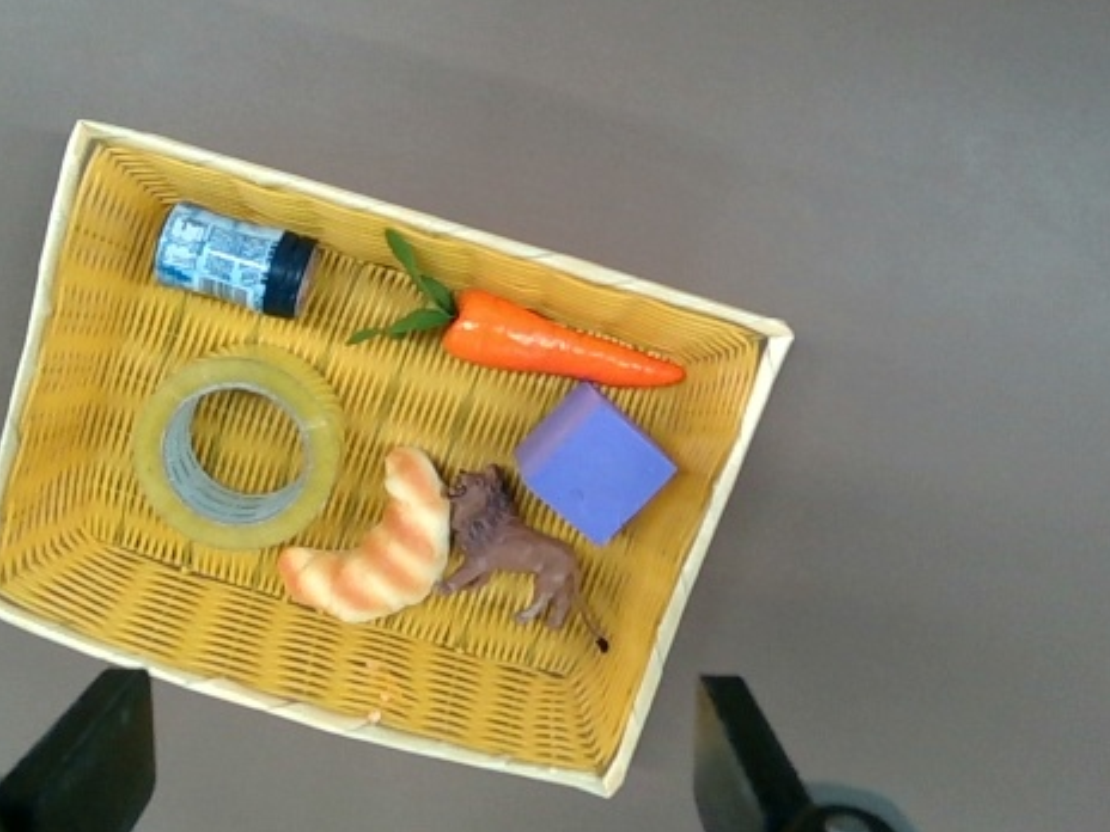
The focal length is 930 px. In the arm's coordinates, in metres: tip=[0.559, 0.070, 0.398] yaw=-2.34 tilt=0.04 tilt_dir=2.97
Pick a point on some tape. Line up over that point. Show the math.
Tape: at (218, 517)
Going straight down, the gripper lands at: (454, 362)
Gap right in the picture ≈ -0.136 m
Gap up in the picture ≈ -0.081 m
Picture right, in the arm's axes = (cos(yaw), sin(yaw)) = (cos(-2.34), sin(-2.34)) = (-0.696, -0.718)
Picture up, in the arm's axes = (-sin(yaw), cos(yaw)) = (0.718, -0.696)
Move = gap right · picture right + gap up · picture up = -0.136 · (-0.696, -0.718) + (-0.081) · (0.718, -0.696) = (0.036, 0.154) m
Target = tip + move = (0.559, 0.070) + (0.036, 0.154) = (0.595, 0.224) m
Length of the move = √(0.036² + 0.154²) = 0.158 m
Lined up to begin with (within 0.02 m)? 0.158 ≥ 0.02, so no
